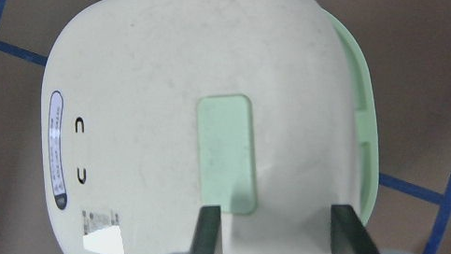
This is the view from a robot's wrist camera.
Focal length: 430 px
Looking at the gripper, is the pale green button off to its left or its right?
I'm going with left.

How far up or down in the gripper frame must the TCP shift to be aligned with the pale green button, in inches?
1.0 in up.

If the hand keeps moving straight where it points, how far until the fingertips are level with the pale green button, in inches?
0.8 in or so.

